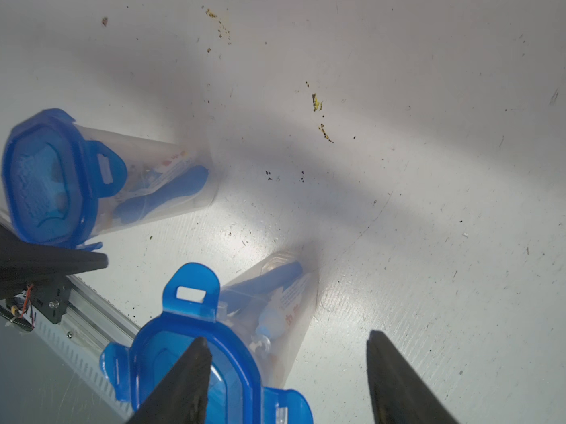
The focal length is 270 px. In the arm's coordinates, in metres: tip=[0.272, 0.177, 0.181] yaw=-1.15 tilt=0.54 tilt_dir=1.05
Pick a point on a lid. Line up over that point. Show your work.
Lid: pixel (57, 181)
Going straight down, the gripper lands at: (334, 251)
Offset right in the picture ≈ -0.152 m
Offset up in the picture ≈ 0.056 m
Picture right, in the arm's axes = (cos(yaw), sin(yaw)) = (cos(-1.15), sin(-1.15)) = (0.408, -0.913)
Picture up, in the arm's axes = (-sin(yaw), cos(yaw)) = (0.913, 0.408)
Move = offset right × picture right + offset up × picture up = -0.152 × (0.408, -0.913) + 0.056 × (0.913, 0.408) = (-0.011, 0.162) m
Goal = tip + move = (0.272, 0.177) + (-0.011, 0.162) = (0.261, 0.339) m
Length of the move = √((-0.011)² + 0.162²) = 0.162 m
Lined up before moving (within 0.02 m)? 0.162 ≥ 0.02, so no
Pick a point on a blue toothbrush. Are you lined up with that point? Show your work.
Blue toothbrush: pixel (185, 184)
Going straight down, the gripper lands at: (334, 251)
Offset right in the picture ≈ -0.128 m
Offset up in the picture ≈ 0.056 m
Picture right, in the arm's axes = (cos(yaw), sin(yaw)) = (cos(-1.15), sin(-1.15)) = (0.408, -0.913)
Picture up, in the arm's axes = (-sin(yaw), cos(yaw)) = (0.913, 0.408)
Move = offset right × picture right + offset up × picture up = -0.128 × (0.408, -0.913) + 0.056 × (0.913, 0.408) = (-0.001, 0.140) m
Goal = tip + move = (0.272, 0.177) + (-0.001, 0.140) = (0.271, 0.317) m
Length of the move = √((-0.001)² + 0.140²) = 0.140 m
Lined up (within 0.02 m)? 0.140 ≥ 0.02, so no
